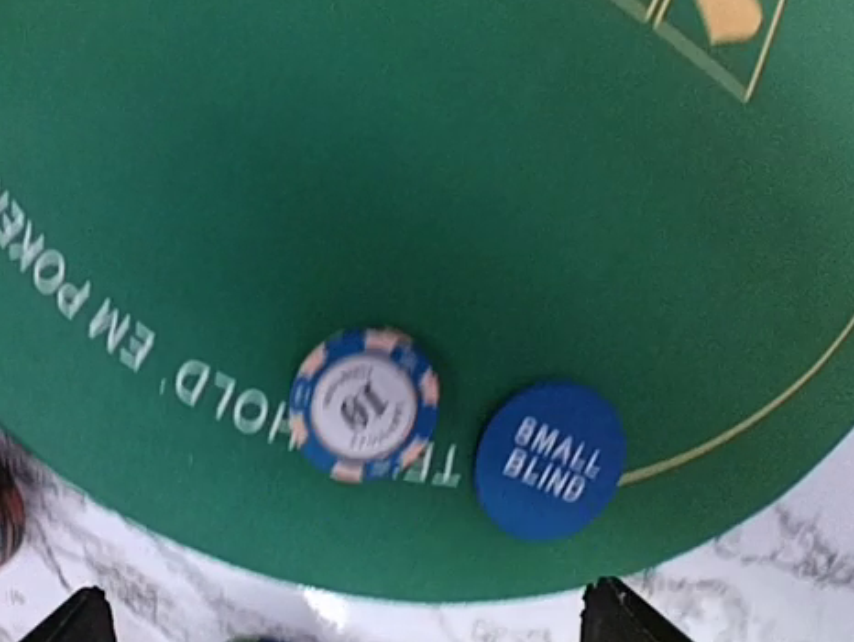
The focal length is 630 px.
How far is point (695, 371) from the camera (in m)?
0.182
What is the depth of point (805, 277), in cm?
18.3
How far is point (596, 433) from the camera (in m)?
0.177
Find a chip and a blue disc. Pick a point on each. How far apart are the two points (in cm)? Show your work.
Chip: at (365, 393), depth ≈ 16.6 cm
Blue disc: at (552, 448), depth ≈ 17.6 cm
Offset in the image plane ≈ 5.9 cm
Depth offset = 17.6 − 16.6 = 1.0 cm
Total distance = √(offset in the image plane² + depth offset²) = √(5.9² + 1.0²) = 6.0 cm
